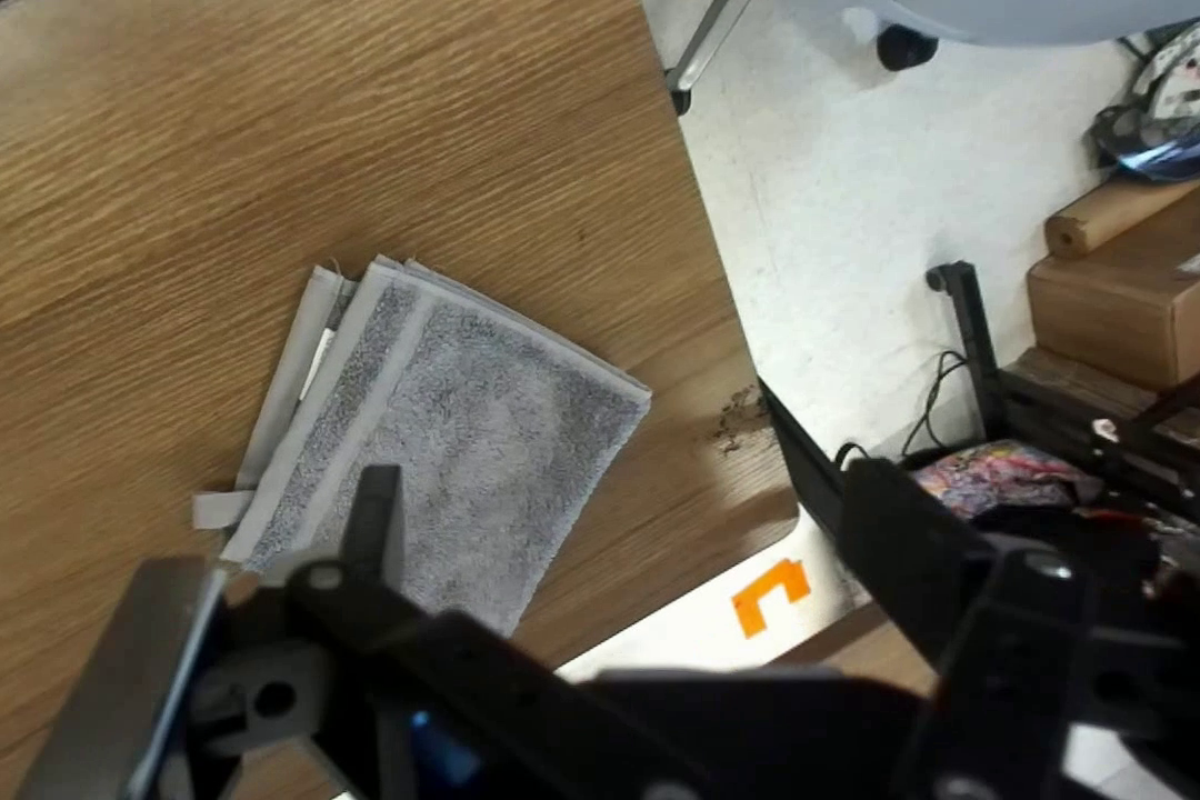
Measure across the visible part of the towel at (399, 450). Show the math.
Physical span ~ 15.5 cm
Edges: (303, 401), (565, 535)
Span in pixels = sqrt((565 - 303)**2 + (535 - 401)**2) = 294 px
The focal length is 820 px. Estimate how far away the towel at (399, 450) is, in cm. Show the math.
Distance = focal length * physical span / span in pixels = 820 * 15.5 / 294 = 43.2 cm
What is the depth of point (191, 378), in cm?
39.8
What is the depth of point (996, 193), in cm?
131.8
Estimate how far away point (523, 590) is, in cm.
45.3
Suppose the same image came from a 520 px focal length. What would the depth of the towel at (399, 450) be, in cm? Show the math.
Distance = focal length * physical span / span in pixels = 520 * 15.5 / 294 = 27.4 cm
